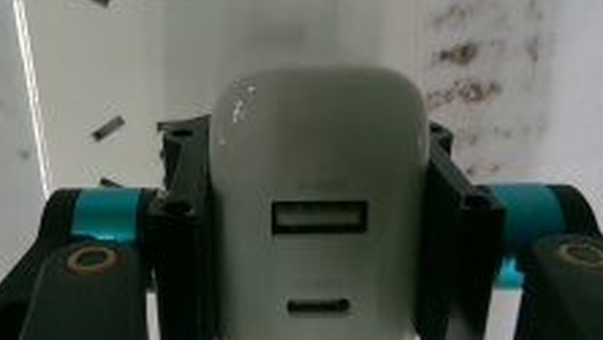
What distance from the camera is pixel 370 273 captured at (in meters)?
0.10

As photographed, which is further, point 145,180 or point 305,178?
point 145,180

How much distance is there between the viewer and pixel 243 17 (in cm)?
12.3

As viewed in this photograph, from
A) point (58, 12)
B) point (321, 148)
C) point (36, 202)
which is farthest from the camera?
point (36, 202)

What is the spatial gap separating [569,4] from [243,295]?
0.414ft

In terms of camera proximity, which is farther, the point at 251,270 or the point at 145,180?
the point at 145,180

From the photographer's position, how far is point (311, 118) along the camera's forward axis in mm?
88

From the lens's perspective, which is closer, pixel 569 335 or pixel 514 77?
pixel 569 335

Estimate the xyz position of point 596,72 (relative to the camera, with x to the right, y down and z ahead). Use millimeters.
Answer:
(82, -28, 174)

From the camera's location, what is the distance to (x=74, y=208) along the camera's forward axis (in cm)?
8.6

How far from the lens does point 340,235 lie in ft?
0.30

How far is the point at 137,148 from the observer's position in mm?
127

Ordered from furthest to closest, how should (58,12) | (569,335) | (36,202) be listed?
(36,202) → (58,12) → (569,335)

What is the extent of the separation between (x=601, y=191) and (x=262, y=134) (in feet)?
0.46

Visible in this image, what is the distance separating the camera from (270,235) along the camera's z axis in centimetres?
9.1

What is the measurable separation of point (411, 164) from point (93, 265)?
4.9 centimetres

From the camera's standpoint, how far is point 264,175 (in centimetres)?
8.9

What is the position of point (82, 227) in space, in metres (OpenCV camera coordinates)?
(-0.032, 0.008, 0.084)

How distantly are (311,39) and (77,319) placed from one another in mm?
83

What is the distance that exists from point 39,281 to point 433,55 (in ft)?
0.41

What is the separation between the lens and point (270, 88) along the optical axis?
8.7cm

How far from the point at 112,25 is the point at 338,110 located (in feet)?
0.19

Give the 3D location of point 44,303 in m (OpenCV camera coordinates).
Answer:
(-0.029, 0.015, 0.064)
